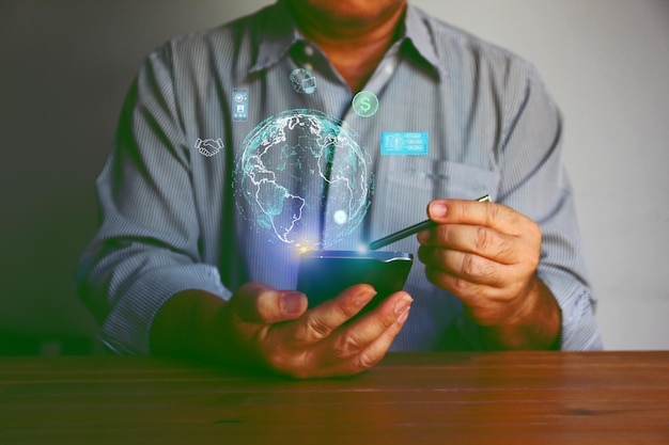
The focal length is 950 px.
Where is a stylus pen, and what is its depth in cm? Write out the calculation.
Pixel: (410, 231)
Endpoints: (370, 248), (489, 196)
Span in the image = sqrt((489 - 370)^2 + (248 - 196)^2) = 130 px
True span: about 12.5 cm
Distance = focal length * true span / span in the image = 950 * 12.5 / 130 = 91.3 cm
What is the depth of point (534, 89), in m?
1.154
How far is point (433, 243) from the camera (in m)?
0.926
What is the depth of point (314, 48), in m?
1.144
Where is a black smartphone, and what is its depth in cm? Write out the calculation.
Pixel: (352, 272)
Endpoints: (297, 276), (410, 269)
Span in the image = sqrt((410 - 297)^2 + (276 - 269)^2) = 113 px
True span: about 10.0 cm
Distance = focal length * true span / span in the image = 950 * 10.0 / 113 = 84.1 cm
